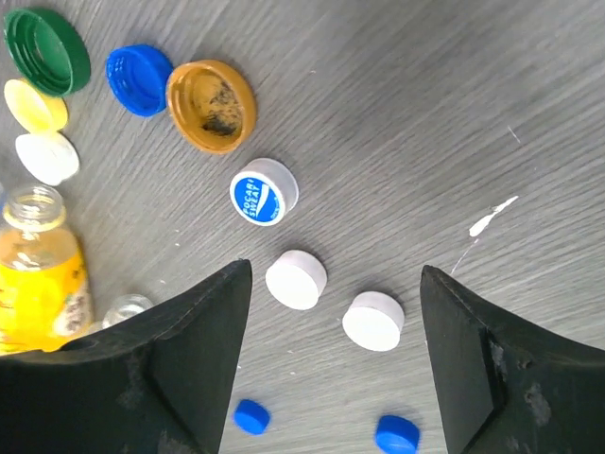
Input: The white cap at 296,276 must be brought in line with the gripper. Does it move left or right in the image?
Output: right
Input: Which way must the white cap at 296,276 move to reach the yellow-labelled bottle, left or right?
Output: left
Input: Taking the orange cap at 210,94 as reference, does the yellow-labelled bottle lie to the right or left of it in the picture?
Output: left
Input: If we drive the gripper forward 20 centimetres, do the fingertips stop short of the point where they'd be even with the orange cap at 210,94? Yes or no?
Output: no
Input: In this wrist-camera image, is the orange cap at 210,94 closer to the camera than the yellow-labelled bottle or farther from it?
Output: closer
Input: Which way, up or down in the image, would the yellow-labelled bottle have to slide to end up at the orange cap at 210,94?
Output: up
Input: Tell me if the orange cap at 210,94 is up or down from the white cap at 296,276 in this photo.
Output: up
